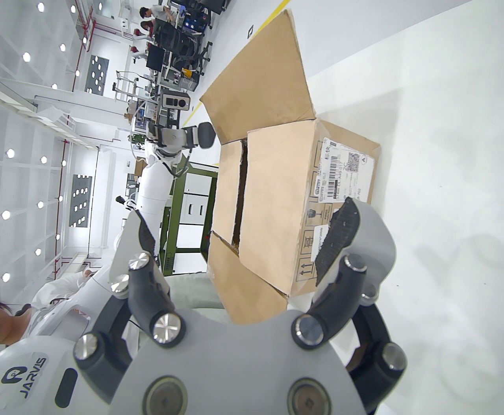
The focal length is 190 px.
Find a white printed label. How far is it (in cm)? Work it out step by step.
Position in the image: (347, 168)
Endpoints: (339, 202), (349, 147)
Size in the image = sqrt((349 - 339)**2 + (202 - 147)**2) = 56 px
Actual size ~ 7.7 cm
Depth = focal length * actual size / size in the image = 190 * 7.7 / 56 = 26.1 cm
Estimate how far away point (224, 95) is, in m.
0.349
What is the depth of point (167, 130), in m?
0.418
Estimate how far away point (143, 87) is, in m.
5.079
